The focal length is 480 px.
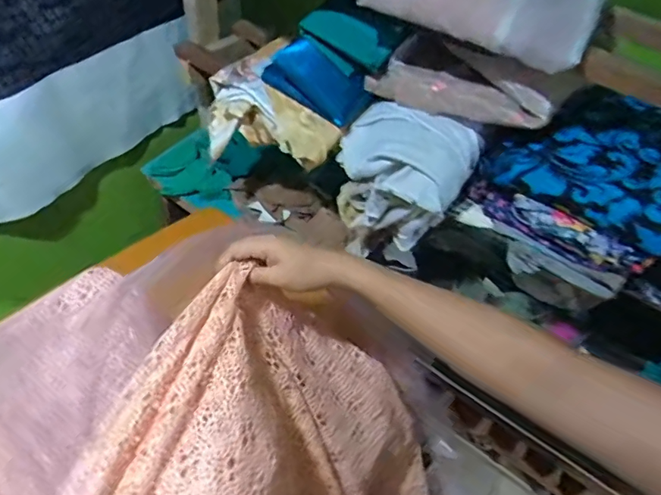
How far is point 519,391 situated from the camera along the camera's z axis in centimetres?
41.1

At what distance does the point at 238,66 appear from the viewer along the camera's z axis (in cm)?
76.1

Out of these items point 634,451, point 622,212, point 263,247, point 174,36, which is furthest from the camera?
point 174,36

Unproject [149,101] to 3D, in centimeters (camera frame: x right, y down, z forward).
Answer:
(-40.7, -33.0, 105.8)

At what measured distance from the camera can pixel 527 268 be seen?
2.193 ft

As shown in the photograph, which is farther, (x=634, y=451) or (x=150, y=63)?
(x=150, y=63)

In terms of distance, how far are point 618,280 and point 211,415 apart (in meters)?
0.52

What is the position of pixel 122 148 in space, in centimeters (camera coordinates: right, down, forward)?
(-47.5, -22.6, 106.8)

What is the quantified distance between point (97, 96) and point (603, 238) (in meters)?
0.95

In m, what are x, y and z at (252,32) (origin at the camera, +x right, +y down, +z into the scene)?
(-0.163, -0.448, 0.996)

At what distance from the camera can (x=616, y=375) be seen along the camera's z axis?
1.236ft

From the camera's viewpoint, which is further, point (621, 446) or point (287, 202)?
point (287, 202)

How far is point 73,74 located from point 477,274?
884 mm

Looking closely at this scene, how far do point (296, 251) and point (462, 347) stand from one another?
0.17 metres

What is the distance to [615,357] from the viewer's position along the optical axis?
0.89 m

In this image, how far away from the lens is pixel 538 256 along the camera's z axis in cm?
65.7

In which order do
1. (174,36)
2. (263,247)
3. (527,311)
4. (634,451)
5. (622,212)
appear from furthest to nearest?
(174,36)
(527,311)
(622,212)
(263,247)
(634,451)

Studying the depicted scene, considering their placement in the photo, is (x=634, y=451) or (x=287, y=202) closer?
(x=634, y=451)

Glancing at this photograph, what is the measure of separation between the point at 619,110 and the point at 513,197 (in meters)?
0.17

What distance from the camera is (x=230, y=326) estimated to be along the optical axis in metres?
0.43

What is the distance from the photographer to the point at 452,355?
435 mm

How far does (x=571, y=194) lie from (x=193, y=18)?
31.66 inches

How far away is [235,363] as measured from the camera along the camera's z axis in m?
0.41
